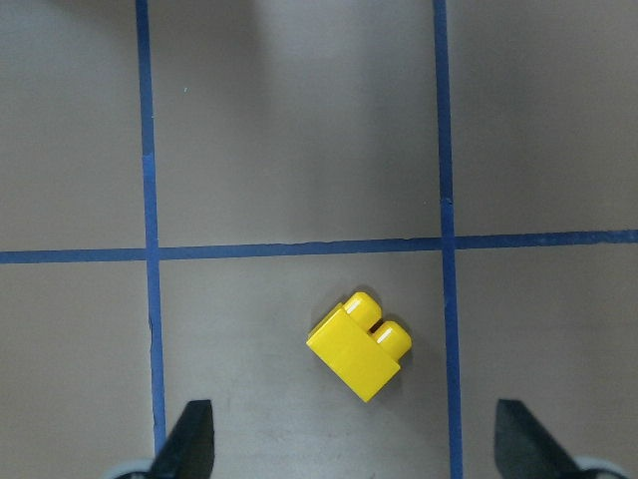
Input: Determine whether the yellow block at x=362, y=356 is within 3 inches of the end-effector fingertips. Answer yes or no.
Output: no
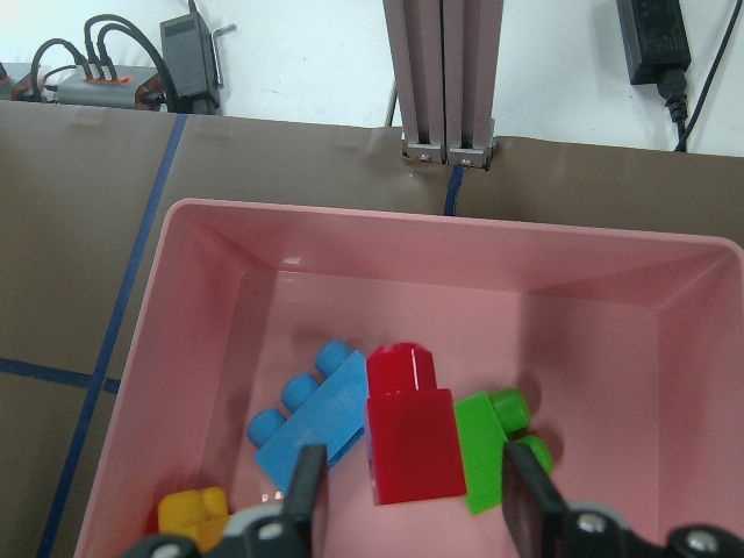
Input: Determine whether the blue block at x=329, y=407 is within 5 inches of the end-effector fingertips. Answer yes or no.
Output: no
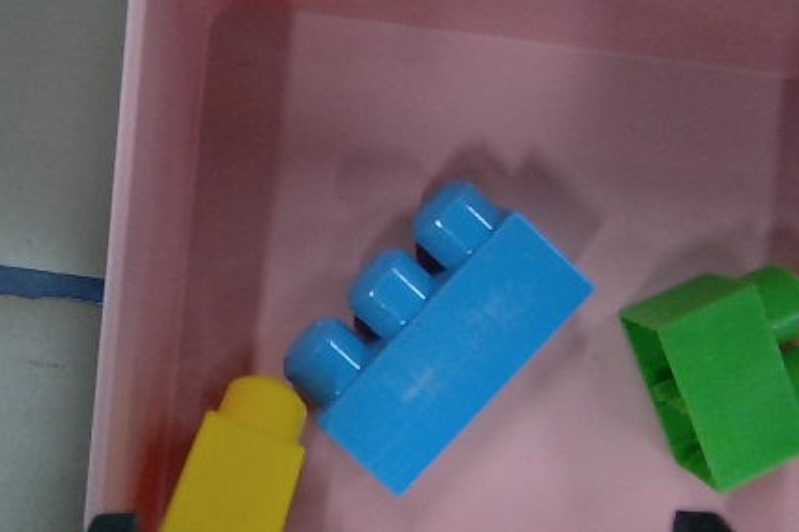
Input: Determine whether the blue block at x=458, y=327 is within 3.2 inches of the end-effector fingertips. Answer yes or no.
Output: no
